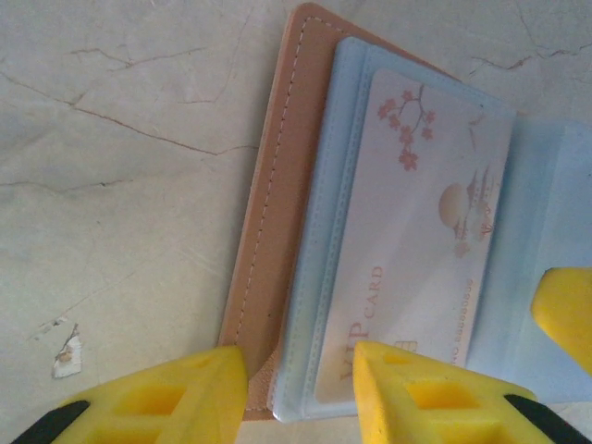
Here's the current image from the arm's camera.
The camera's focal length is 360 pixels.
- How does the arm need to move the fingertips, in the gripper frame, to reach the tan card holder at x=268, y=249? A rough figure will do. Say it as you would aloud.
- Left six millimetres, up twenty-eight millimetres, forward eight millimetres
